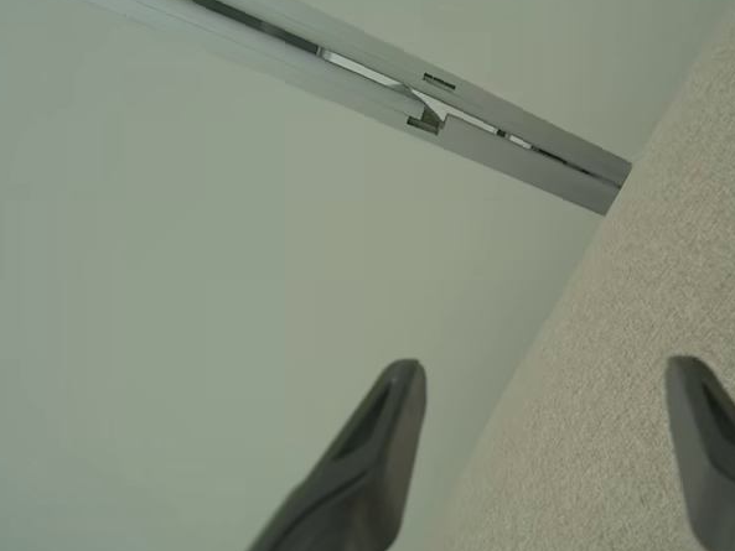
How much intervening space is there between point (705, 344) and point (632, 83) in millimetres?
455

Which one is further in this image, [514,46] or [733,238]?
[514,46]

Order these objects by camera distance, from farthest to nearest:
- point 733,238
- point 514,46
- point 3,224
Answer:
point 3,224 → point 514,46 → point 733,238

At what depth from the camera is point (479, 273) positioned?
68.6cm

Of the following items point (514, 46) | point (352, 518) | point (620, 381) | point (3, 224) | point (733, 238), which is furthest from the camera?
point (3, 224)

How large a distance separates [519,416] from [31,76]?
54.7cm

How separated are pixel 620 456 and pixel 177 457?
2.295ft

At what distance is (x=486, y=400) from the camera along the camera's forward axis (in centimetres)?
75.9

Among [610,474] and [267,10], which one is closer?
[610,474]

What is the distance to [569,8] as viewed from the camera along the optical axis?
564mm

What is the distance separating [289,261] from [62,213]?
221 millimetres

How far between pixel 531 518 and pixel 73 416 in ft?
2.17

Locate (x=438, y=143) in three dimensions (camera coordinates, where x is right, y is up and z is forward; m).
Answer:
(0.073, 0.134, 0.631)

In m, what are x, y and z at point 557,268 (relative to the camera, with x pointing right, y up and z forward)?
(0.214, 0.010, 0.674)

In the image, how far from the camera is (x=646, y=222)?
0.29m

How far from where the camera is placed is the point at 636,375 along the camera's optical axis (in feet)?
0.80

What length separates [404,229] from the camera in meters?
0.68

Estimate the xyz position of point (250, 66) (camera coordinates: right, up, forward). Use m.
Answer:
(-0.102, 0.192, 0.620)

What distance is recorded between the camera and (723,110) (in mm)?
259

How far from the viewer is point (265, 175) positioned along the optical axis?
665 mm

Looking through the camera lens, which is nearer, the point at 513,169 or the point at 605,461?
the point at 605,461

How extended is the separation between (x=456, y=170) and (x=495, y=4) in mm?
160

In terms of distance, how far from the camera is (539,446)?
32.3cm
